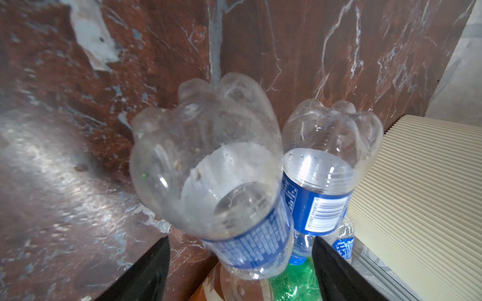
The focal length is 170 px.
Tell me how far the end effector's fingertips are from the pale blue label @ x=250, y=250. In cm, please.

~1.6 cm

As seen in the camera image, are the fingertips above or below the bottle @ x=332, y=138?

below

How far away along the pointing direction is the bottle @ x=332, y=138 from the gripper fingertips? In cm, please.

~2.9 cm

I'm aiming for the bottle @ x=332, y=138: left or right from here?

right

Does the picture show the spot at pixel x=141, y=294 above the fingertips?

no

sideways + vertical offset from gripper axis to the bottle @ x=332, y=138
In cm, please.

5.5 cm to the right, then 4.9 cm up

